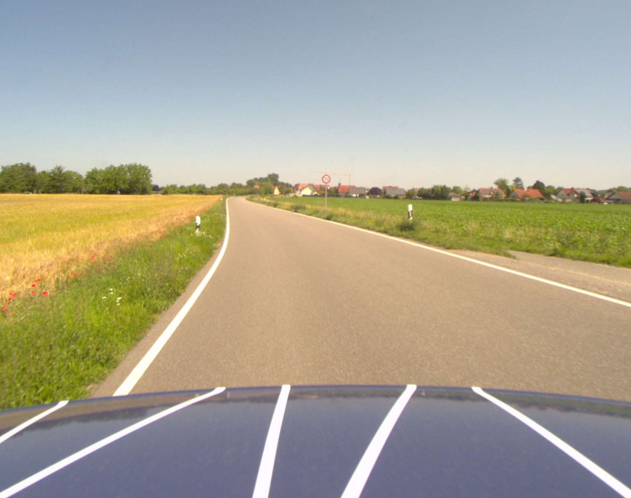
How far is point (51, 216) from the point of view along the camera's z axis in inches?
948

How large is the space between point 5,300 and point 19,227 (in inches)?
594

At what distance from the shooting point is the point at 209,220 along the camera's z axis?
19.8m

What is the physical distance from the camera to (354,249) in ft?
37.1

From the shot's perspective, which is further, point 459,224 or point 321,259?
point 459,224

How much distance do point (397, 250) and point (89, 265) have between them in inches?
307

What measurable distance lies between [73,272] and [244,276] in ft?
10.9

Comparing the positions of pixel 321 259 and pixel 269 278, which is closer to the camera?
pixel 269 278

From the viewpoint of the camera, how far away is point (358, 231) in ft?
52.1

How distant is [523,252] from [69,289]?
42.2ft

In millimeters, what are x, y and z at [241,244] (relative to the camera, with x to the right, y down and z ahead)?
(-2679, -165, 13047)

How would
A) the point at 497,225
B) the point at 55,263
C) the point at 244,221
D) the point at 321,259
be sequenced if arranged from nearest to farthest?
the point at 55,263
the point at 321,259
the point at 244,221
the point at 497,225

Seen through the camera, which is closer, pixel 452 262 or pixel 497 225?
pixel 452 262

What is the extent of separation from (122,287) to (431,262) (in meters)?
6.63

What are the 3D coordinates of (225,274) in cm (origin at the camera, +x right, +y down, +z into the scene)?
(-203, 55, 828)

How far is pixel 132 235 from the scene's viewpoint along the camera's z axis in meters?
13.8

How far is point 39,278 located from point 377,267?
6.73 meters

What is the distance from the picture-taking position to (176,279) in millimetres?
6307

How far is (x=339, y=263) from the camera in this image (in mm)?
9170

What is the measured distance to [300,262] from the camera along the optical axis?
9.38 m

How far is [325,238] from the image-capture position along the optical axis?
556 inches

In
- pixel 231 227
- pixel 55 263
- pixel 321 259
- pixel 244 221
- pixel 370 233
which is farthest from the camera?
pixel 244 221

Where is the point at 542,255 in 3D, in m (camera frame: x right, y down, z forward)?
(6.94, 0.13, 12.16)
